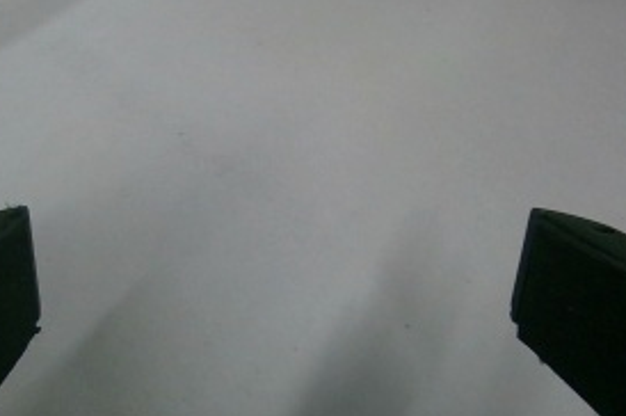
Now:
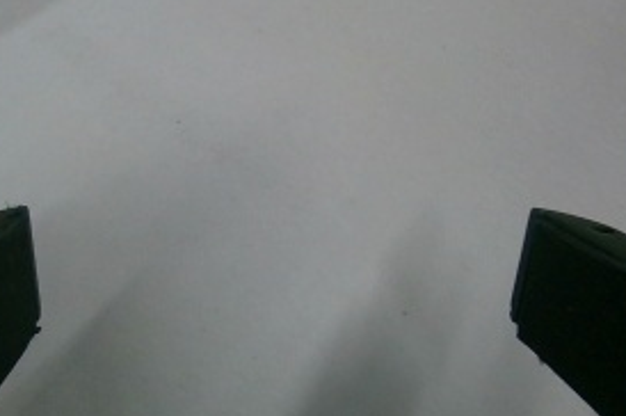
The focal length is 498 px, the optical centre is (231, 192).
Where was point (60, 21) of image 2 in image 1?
[62, 33]
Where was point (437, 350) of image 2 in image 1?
[438, 363]
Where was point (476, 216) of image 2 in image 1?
[476, 227]
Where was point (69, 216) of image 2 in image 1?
[71, 228]
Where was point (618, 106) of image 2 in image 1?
[616, 116]
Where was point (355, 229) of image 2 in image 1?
[356, 241]
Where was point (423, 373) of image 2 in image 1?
[425, 386]
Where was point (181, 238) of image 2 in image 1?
[183, 251]
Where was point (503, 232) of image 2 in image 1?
[503, 243]
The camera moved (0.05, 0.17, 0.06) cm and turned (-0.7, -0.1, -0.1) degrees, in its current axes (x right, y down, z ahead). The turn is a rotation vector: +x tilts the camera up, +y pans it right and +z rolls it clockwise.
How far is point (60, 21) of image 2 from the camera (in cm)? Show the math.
In image 1: (62, 33)
Lens distortion: small
With the camera's turn undone = (62, 33) rotated by (0.7, 0.1, 0.1) degrees = (63, 26)
Parallax in y = 26 - 21 = 5 px, too small to triangulate
Estimated depth ≈ 16.7 cm
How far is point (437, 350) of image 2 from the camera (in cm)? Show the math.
In image 1: (438, 363)
Lens distortion: small
With the camera's turn undone = (438, 363) rotated by (0.7, 0.1, 0.1) degrees = (438, 357)
Parallax in y = 357 - 350 = 7 px, too small to triangulate
Estimated depth ≈ 12.1 cm
